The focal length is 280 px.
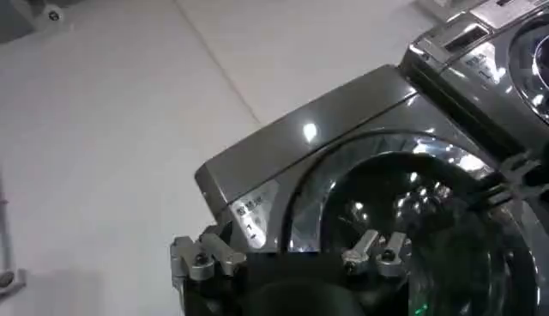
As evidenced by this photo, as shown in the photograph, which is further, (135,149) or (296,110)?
(135,149)

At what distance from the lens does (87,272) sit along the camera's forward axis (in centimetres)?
141.9

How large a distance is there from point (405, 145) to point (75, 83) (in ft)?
7.231

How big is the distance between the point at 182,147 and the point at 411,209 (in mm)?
1368

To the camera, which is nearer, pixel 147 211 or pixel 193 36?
pixel 147 211

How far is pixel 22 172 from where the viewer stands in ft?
5.544

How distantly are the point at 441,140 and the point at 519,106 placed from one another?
27.6 cm

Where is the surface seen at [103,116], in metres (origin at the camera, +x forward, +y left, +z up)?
(1.837, 1.123, 0.296)

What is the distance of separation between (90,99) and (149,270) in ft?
4.105

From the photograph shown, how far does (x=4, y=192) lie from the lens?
1638 millimetres

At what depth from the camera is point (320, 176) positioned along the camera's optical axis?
686 mm

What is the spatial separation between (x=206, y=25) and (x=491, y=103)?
6.523 feet

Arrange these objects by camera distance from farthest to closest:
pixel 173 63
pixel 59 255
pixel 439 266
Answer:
pixel 173 63 → pixel 59 255 → pixel 439 266

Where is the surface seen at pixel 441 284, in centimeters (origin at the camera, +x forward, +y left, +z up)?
(62.3, -36.9, -27.3)

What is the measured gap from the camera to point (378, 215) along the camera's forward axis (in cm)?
68.7

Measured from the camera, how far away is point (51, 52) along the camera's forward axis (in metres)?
2.127

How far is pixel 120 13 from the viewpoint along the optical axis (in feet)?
7.482

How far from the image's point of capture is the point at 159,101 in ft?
6.107

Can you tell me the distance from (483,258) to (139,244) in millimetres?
1458

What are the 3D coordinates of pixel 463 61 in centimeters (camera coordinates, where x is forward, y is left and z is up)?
(83.0, -55.7, 29.6)

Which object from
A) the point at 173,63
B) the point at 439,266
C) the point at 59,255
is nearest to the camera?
the point at 439,266

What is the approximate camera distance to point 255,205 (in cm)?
67.7
